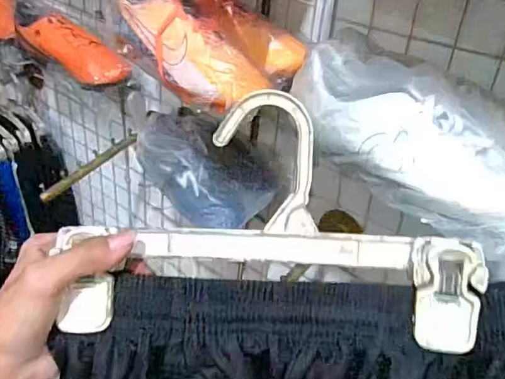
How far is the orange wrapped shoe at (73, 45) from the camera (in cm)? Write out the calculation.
Edge pixels: (36, 20), (119, 82)
True span across the line of sight ≈ 17.8 cm
Apparent span = √((119 − 36)² + (82 − 20)²) = 104 px
Focal length ≈ 480 px
Depth = focal length × true span ÷ apparent span = 480 × 17.8 ÷ 104 = 82.2 cm
